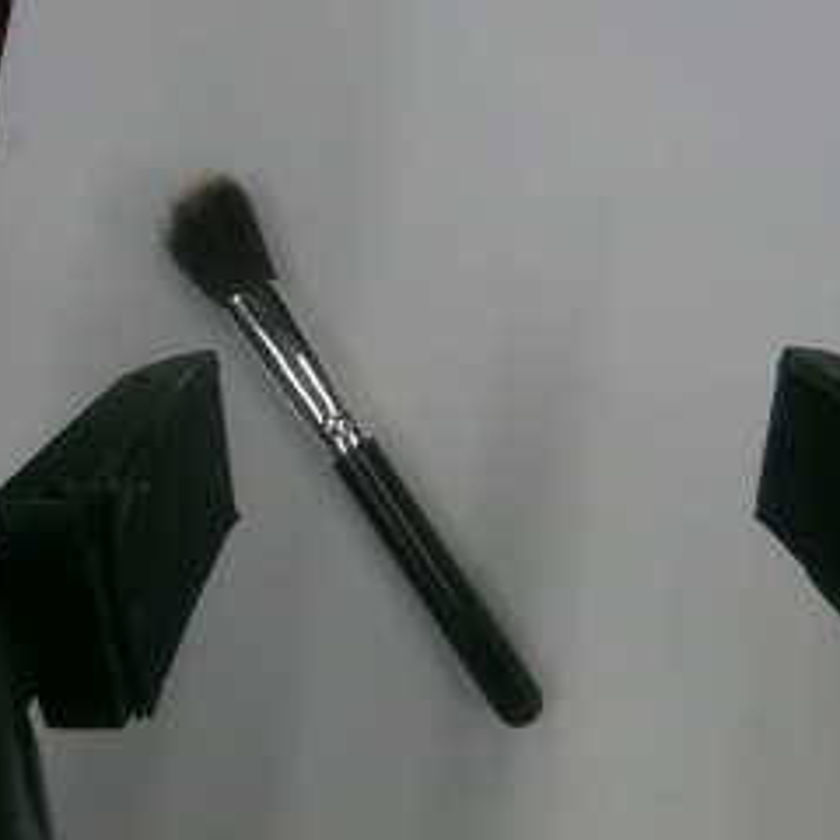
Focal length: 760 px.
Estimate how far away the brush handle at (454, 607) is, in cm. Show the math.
Actual size ≈ 7.2 cm
Edges: (350, 450), (531, 721)
Size in the image = √((531 - 350)² + (721 - 450)²) = 326 px
Depth = focal length · actual size / size in the image = 760 · 7.2 / 326 = 16.8 cm
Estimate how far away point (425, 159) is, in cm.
19.5
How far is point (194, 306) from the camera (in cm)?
19.0
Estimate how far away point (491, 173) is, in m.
0.20
